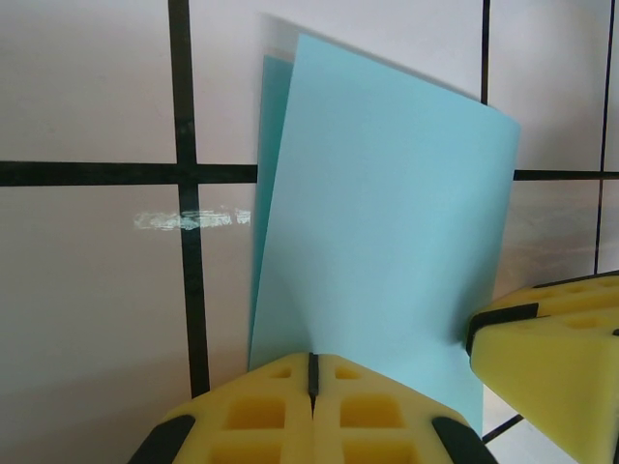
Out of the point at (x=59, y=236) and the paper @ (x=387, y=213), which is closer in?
the point at (x=59, y=236)
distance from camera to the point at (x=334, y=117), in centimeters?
9.5 cm
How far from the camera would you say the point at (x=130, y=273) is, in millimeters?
72 mm
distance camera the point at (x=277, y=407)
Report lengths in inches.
2.8 in
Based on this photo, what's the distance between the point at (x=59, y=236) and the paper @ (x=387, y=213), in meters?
0.078 m
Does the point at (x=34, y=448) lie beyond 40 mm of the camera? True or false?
true
